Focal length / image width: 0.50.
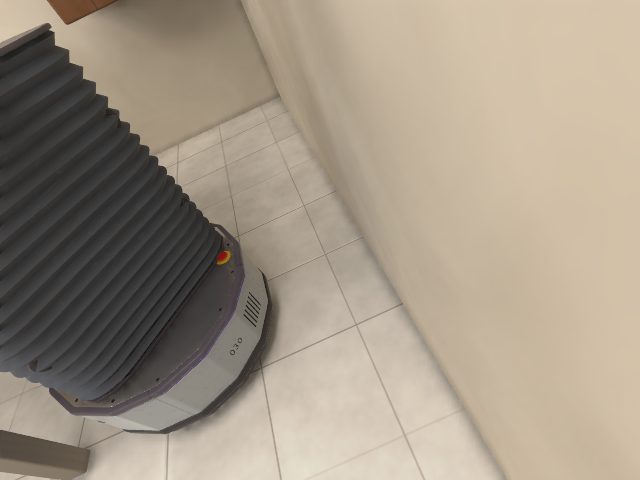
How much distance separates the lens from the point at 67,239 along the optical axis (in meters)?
0.60

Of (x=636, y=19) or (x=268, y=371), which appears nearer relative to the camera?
(x=636, y=19)

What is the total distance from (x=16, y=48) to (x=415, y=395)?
3.288 feet

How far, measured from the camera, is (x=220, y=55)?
1925mm

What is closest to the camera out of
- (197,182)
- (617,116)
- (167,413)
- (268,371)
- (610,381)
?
(617,116)

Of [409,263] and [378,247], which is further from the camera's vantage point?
[378,247]

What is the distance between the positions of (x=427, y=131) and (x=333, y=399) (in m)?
0.74

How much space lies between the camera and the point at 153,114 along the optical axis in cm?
202.7

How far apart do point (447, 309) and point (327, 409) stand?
484 mm

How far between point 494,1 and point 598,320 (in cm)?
18.5

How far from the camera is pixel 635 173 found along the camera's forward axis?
0.13 metres

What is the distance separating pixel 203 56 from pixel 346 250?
1546 millimetres

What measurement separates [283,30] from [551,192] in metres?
0.85

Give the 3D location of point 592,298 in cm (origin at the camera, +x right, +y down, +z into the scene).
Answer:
(15.7, 3.4, 18.9)

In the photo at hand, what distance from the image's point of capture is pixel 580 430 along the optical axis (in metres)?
0.27

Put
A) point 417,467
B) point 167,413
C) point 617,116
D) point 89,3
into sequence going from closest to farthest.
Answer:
point 617,116 < point 417,467 < point 167,413 < point 89,3

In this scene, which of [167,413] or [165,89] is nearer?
[167,413]

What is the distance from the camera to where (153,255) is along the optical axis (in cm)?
75.2

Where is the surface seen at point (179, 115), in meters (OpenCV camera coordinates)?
(-0.889, -0.788, 2.074)

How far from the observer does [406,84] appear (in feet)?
0.97

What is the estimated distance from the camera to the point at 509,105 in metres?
0.18

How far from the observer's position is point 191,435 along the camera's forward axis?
88.9 cm

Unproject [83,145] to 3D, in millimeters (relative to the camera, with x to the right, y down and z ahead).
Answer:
(-431, -172, 597)
